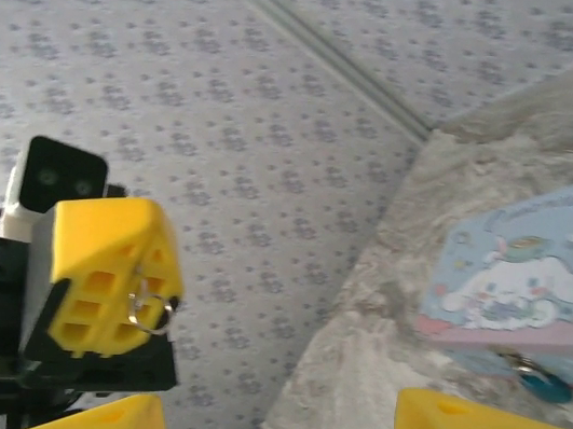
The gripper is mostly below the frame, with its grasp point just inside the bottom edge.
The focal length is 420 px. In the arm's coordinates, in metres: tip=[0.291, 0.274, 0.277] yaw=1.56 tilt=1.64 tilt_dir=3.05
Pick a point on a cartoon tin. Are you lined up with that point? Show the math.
Cartoon tin: at (516, 284)
Going straight down, the gripper lands: below the picture
Error right in the picture ≈ 0.059 m
Error up in the picture ≈ 0.202 m
Picture right, in the arm's axes = (cos(yaw), sin(yaw)) = (cos(1.56), sin(1.56)) = (0.011, 1.000)
Picture up, in the arm's axes = (-sin(yaw), cos(yaw)) = (-1.000, 0.011)
Move = error right × picture right + error up × picture up = 0.059 × (0.011, 1.000) + 0.202 × (-1.000, 0.011) = (-0.201, 0.061) m
Goal = tip + move = (0.291, 0.274) + (-0.201, 0.061) = (0.090, 0.335) m
Length of the move = √((-0.201)² + 0.061²) = 0.210 m
Lined up (within 0.02 m)? 0.210 ≥ 0.02, so no
